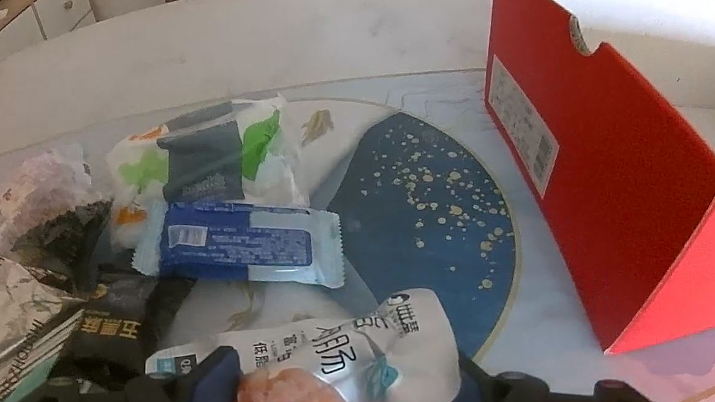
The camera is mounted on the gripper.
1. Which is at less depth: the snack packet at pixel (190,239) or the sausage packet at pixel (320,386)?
The sausage packet
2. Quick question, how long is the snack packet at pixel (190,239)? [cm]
9.9 cm
